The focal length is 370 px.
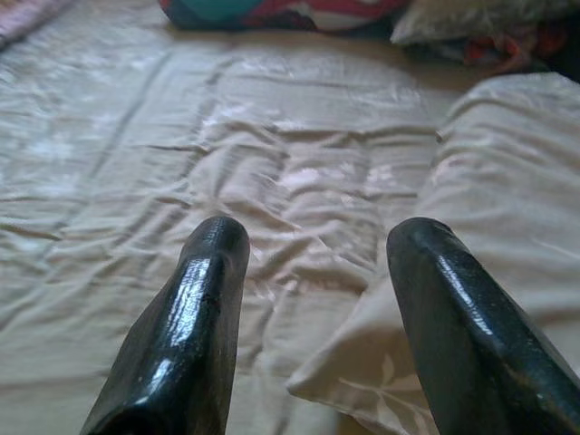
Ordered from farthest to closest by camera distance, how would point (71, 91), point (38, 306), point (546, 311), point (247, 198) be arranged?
point (71, 91), point (247, 198), point (38, 306), point (546, 311)

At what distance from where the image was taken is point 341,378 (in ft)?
0.990

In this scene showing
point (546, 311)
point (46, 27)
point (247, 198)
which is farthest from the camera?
point (46, 27)

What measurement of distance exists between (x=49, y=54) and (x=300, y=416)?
920mm

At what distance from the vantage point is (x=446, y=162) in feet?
1.584

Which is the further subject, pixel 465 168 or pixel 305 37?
pixel 305 37

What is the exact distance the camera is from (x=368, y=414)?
11.53 inches

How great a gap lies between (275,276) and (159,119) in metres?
0.407

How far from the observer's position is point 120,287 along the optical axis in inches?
16.26

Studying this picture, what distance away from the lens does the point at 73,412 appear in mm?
324

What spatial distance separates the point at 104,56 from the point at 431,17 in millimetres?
719

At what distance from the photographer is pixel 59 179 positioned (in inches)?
21.24

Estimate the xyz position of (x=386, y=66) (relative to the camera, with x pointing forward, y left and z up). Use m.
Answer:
(0.839, -0.219, 0.354)

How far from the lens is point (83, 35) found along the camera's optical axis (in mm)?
889

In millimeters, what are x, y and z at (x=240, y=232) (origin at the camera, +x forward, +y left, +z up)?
(97, 13, -3)

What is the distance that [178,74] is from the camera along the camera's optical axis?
0.785m

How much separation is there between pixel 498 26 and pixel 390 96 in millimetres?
288

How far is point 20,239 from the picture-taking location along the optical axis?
0.457 meters

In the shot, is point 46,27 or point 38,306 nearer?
point 38,306

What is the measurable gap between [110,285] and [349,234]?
0.297 metres

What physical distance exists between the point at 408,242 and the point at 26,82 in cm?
89.3

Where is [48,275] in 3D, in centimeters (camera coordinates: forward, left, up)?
(42.1, 27.8, -6.3)

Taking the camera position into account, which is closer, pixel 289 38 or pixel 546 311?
pixel 546 311
